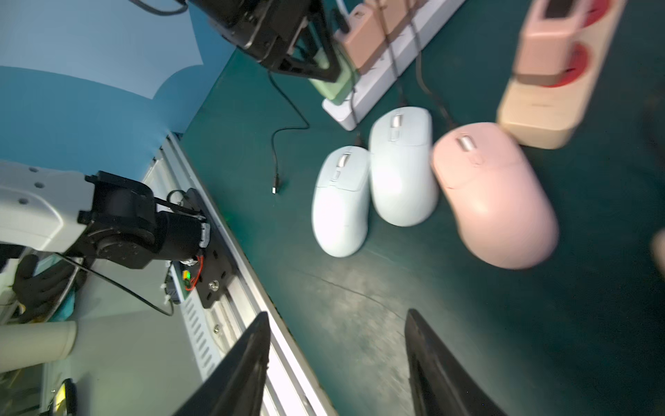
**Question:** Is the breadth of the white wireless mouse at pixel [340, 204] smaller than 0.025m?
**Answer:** no

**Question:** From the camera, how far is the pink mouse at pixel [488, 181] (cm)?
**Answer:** 17.3cm

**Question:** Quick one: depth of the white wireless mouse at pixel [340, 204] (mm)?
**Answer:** 228mm

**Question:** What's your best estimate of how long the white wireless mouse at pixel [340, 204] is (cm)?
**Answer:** 11.1cm

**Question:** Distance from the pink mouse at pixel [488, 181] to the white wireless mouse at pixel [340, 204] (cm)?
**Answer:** 12.2cm

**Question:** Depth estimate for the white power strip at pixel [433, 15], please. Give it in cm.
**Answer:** 24.6cm

